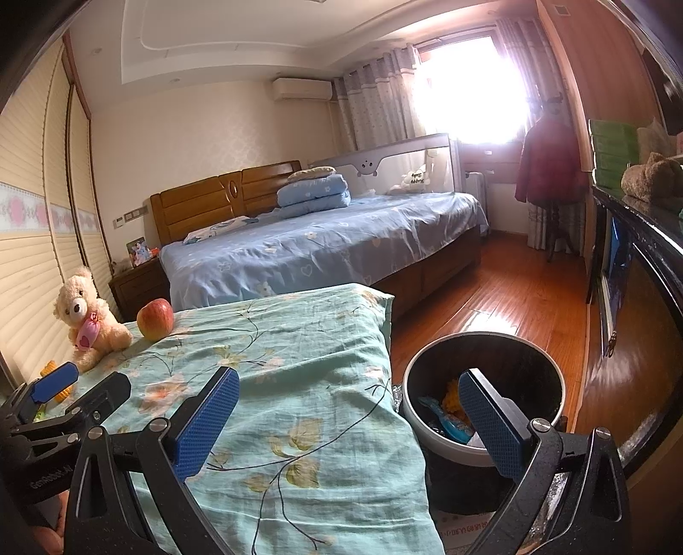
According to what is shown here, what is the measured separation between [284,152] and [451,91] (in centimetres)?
204.6

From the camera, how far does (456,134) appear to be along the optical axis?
1.566m

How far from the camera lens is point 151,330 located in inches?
16.76

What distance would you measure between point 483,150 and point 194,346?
8.913ft

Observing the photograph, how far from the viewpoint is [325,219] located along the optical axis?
4.348ft

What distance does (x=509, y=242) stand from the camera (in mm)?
2103

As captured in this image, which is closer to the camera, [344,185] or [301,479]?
[301,479]

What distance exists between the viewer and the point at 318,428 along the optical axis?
0.224 meters

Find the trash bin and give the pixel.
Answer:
(483,444)

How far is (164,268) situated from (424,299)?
1.826 meters

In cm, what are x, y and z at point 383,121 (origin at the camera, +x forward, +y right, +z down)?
(259.7, 42.8, -201.8)

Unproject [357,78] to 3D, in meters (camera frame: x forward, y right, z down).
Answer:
(2.568, 0.130, -2.776)

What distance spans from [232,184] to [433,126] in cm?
218.8

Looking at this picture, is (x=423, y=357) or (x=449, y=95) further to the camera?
(x=449, y=95)

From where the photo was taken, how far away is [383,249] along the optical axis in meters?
0.981

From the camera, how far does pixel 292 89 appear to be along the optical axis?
2.476 metres

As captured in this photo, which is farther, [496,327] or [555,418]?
[496,327]

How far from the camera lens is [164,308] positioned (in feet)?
1.482
